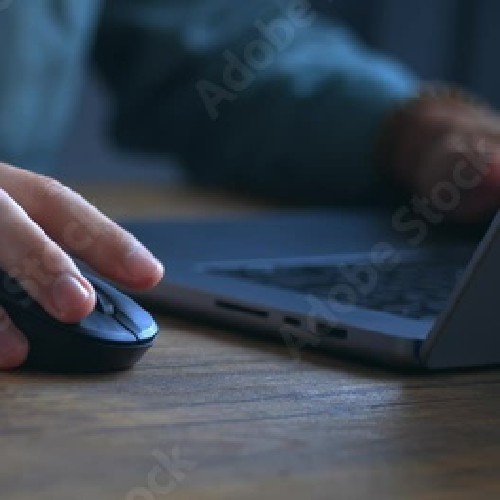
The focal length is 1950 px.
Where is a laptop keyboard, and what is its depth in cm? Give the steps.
Pixel: (383, 296)
Endpoints: (214, 271), (451, 290)
Size in the image = √((451 - 214)² + (290 - 271)²) = 238 px
Actual size ≈ 9.2 cm
Distance from the camera = focal length × actual size / size in the image = 1950 × 9.2 / 238 = 75.4 cm
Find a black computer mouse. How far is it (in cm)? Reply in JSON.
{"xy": [61, 339], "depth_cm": 62.6}
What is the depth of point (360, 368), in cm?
66.3
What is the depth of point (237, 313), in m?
0.71
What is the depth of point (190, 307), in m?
0.73
